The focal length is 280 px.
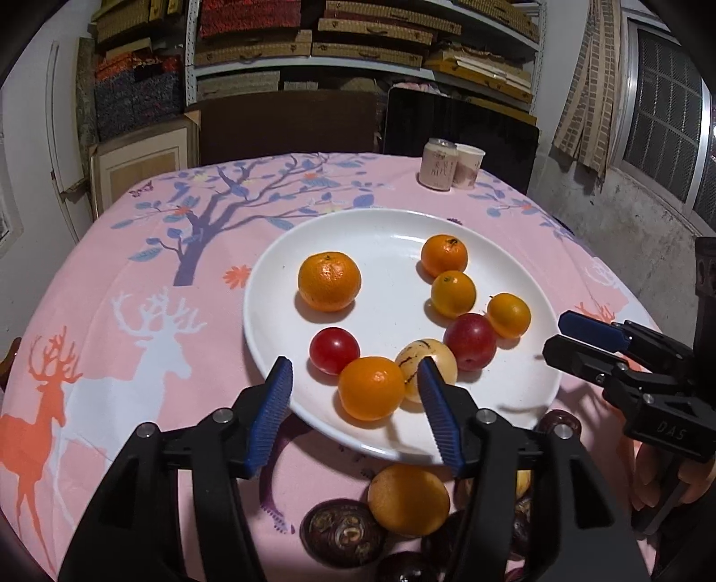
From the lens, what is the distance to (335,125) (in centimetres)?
110.9

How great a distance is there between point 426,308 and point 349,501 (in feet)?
0.541

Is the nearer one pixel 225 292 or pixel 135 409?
pixel 135 409

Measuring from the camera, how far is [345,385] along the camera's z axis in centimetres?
14.1

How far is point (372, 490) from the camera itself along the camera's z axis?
10.8 centimetres

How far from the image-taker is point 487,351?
0.551ft

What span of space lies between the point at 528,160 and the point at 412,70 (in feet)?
2.933

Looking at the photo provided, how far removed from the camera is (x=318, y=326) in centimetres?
20.3

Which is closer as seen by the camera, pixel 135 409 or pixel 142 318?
pixel 135 409

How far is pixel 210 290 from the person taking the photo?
0.229 m

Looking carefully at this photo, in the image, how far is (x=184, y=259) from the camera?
0.258m

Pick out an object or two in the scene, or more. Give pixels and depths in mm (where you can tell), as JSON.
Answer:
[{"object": "red plum", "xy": [470, 341], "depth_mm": 169}, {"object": "pale yellow fruit", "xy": [441, 358]}, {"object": "white plate", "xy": [389, 237], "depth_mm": 291}, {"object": "orange", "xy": [372, 387], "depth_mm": 138}, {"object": "small red fruit", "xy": [334, 350], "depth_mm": 159}]

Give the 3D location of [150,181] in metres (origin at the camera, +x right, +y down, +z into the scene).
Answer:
(-0.434, -0.242, 0.432)

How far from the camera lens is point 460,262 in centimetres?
23.7

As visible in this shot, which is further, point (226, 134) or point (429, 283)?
point (226, 134)

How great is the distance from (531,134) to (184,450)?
1883 millimetres

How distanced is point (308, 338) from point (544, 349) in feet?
0.512

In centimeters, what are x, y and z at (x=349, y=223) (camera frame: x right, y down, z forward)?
(-0.5, -7.5, 28.2)
